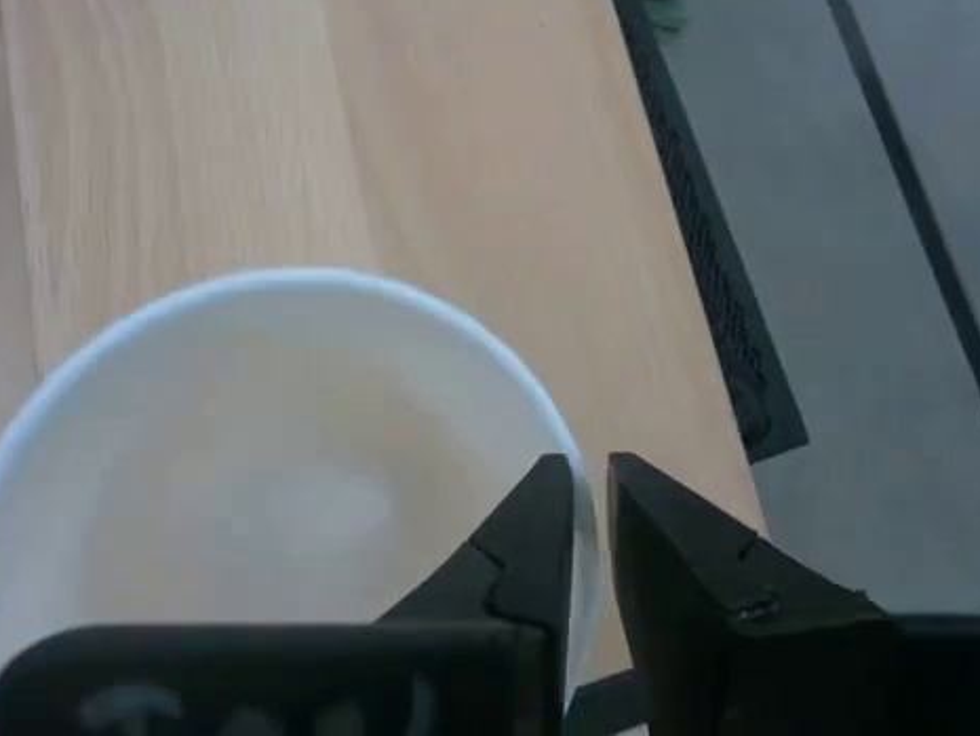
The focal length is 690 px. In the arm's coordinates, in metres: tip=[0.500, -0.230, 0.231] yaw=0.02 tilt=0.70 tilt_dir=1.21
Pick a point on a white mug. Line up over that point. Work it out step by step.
White mug: pixel (296, 422)
Going straight down, the gripper lands at: (464, 506)
Offset right in the picture: about -0.045 m
Offset up in the picture: about 0.010 m
Picture right, in the arm's axes = (cos(yaw), sin(yaw)) = (cos(0.02), sin(0.02)) = (1.000, 0.020)
Picture up, in the arm's axes = (-sin(yaw), cos(yaw)) = (-0.020, 1.000)
Move = offset right * picture right + offset up * picture up = -0.045 * (1.000, 0.020) + 0.010 * (-0.020, 1.000) = (-0.045, 0.009) m
Target = tip + move = (0.500, -0.230) + (-0.045, 0.009) = (0.455, -0.221) m
Distance to move = sqrt((-0.045)^2 + 0.009^2) = 0.046 m
Lined up to begin with (within 0.02 m)? 0.046 >= 0.02, so no
